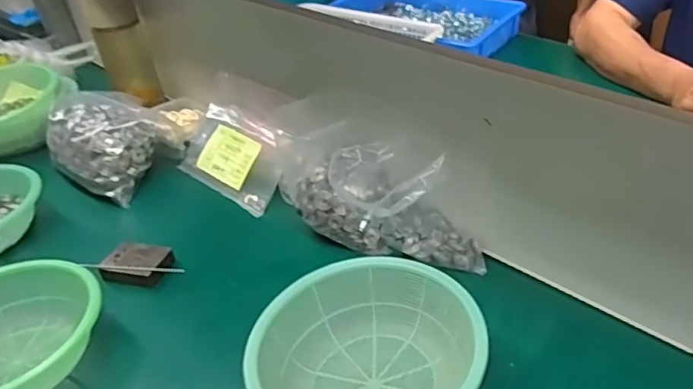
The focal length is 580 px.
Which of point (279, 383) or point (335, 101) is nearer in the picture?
point (279, 383)

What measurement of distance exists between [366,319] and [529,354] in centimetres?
15.5

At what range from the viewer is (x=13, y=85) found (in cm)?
101.2

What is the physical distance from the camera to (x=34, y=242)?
777 mm

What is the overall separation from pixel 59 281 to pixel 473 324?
0.43 metres

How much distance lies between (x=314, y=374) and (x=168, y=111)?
576 mm

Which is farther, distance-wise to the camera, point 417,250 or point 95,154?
point 95,154

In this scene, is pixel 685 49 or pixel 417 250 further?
pixel 685 49

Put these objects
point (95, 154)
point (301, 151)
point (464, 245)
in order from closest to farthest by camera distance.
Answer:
point (464, 245) < point (301, 151) < point (95, 154)

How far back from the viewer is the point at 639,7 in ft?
3.30

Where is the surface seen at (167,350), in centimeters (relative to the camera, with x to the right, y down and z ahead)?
(-16.9, 15.2, 60.7)

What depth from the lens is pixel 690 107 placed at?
2.411 feet

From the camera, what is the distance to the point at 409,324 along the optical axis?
55.5cm

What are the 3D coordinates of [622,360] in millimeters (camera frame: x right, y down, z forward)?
(249, 150, 494)

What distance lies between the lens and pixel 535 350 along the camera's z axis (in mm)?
518

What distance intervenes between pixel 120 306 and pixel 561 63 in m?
0.84

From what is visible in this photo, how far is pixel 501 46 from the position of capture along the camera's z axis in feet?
3.54

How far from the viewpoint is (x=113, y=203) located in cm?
81.5

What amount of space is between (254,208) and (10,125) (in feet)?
1.37

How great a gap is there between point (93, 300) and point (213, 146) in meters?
0.30

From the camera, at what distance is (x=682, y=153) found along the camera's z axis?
0.65m

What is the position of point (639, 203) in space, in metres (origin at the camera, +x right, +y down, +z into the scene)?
(0.370, 0.013, 0.682)

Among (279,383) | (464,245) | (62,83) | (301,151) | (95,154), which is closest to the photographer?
(279,383)
